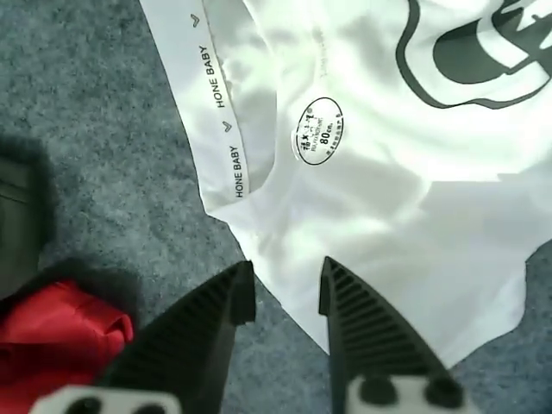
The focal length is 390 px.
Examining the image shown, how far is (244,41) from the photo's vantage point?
0.182 meters

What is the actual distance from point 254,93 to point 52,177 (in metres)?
0.114

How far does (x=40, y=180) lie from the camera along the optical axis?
20.4cm

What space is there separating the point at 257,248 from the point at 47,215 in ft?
0.378

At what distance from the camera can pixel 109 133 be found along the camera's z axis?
0.645 ft

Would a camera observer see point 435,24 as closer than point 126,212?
Yes

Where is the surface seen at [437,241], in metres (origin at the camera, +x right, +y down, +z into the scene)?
(0.090, 0.018, 0.215)

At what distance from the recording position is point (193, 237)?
8.49 inches

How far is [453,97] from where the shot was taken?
184 mm

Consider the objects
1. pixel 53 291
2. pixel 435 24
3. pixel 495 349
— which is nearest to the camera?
pixel 435 24

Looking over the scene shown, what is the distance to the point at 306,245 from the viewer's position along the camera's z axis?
214 mm

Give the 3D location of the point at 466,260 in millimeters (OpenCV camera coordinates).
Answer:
(107, 29, 219)

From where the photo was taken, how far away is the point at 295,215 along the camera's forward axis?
0.205 metres

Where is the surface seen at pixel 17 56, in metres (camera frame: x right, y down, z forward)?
(-0.122, -0.072, 0.185)

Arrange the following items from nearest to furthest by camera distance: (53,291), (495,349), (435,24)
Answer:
(435,24) < (53,291) < (495,349)

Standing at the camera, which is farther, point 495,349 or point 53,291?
point 495,349

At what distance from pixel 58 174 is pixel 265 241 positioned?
11.4 centimetres

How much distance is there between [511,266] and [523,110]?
0.283 ft

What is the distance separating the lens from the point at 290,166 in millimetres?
197

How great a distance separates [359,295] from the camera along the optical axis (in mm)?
112

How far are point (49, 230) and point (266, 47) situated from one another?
152mm

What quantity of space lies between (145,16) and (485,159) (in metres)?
0.178

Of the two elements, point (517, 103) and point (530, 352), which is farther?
point (530, 352)
